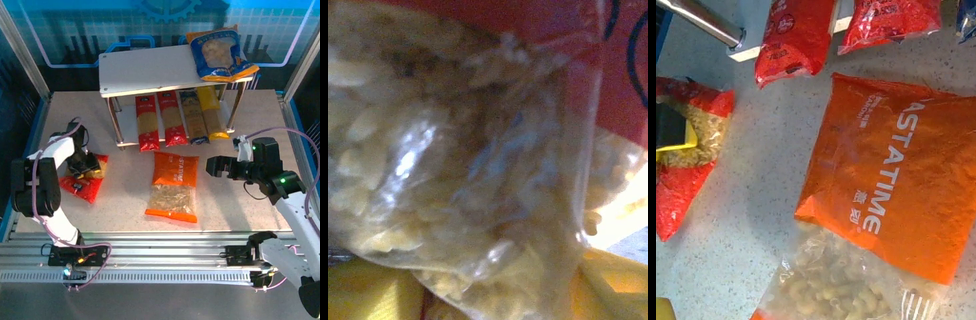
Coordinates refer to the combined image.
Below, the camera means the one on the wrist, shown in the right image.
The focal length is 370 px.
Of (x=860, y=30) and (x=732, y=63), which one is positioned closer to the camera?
(x=860, y=30)

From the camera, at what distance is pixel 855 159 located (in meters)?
0.308

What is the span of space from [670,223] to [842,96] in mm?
304

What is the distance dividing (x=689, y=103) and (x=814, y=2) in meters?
0.255

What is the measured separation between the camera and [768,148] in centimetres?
46.9

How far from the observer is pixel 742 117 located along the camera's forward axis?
0.524 m

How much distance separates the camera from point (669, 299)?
1.690 feet

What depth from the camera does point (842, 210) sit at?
0.306 m

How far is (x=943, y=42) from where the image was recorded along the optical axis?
34.5 cm

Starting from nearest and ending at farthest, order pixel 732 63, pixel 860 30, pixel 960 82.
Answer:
pixel 860 30, pixel 960 82, pixel 732 63

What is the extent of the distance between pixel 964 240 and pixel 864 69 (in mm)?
220

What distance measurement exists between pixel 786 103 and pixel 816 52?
14.4cm

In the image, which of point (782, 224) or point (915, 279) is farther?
point (782, 224)

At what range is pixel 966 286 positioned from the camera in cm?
26.9

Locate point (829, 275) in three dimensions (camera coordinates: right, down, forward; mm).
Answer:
(12, 102, 324)

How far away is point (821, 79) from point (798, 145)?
0.268ft

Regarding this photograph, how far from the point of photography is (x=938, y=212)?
25.4 centimetres

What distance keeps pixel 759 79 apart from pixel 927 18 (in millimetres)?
179

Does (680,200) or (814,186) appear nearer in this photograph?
(814,186)

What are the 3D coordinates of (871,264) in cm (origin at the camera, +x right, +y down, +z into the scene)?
(4.4, 8.1, 28.5)

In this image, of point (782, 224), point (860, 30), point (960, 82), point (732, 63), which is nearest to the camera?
point (860, 30)

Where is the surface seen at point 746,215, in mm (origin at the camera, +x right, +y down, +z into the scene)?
(-83, 68, 460)

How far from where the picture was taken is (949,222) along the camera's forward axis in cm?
25.1
